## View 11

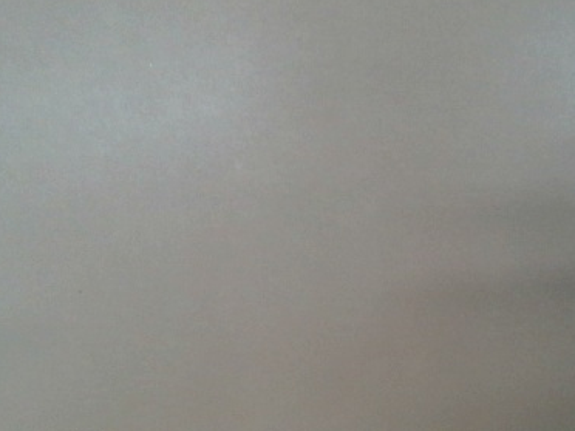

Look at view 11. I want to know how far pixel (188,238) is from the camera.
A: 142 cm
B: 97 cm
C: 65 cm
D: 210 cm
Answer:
C
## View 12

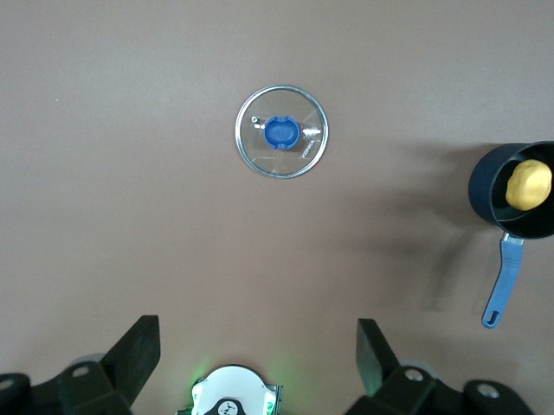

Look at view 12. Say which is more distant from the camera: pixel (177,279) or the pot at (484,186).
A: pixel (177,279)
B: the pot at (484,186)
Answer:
A
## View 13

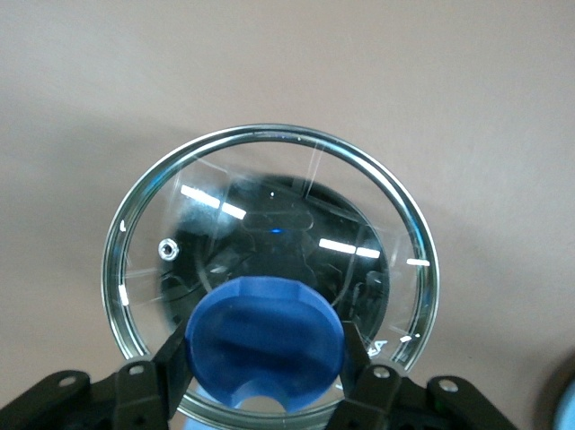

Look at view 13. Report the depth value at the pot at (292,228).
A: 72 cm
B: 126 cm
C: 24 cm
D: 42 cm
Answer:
C
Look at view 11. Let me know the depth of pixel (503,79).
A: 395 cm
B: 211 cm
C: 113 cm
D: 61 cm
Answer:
D
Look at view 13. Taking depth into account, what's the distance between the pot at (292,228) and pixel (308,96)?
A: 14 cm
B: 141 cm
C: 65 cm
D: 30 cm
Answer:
A
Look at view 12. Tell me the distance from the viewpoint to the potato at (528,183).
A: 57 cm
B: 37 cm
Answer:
A
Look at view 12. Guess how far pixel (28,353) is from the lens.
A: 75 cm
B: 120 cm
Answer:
A
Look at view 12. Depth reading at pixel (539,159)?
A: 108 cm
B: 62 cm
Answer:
B
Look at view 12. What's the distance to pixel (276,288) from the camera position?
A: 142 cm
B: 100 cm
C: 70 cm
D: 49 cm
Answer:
C
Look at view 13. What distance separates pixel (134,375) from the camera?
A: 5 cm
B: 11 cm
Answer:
B
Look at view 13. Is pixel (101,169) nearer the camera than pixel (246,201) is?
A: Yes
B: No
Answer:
B
